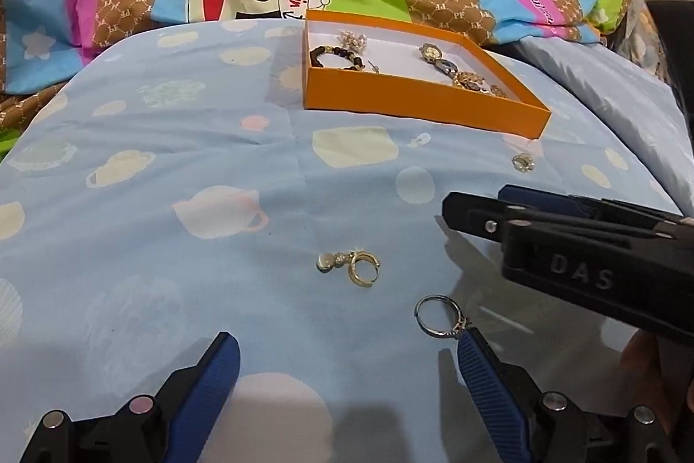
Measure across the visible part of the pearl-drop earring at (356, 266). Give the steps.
Actual span ≈ 2.7 cm
Opposite edges: (322, 254), (379, 274)
Span in the image = √((379 - 322)² + (274 - 254)²) = 60 px
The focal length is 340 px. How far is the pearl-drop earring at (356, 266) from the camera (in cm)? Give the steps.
Distance = focal length × actual span / span in the image = 340 × 2.7 / 60 = 15.3 cm
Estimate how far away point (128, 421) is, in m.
0.06
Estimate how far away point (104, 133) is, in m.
0.19
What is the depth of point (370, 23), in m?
0.35
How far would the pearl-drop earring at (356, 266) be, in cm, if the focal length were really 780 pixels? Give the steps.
Distance = focal length × actual span / span in the image = 780 × 2.7 / 60 = 35.1 cm
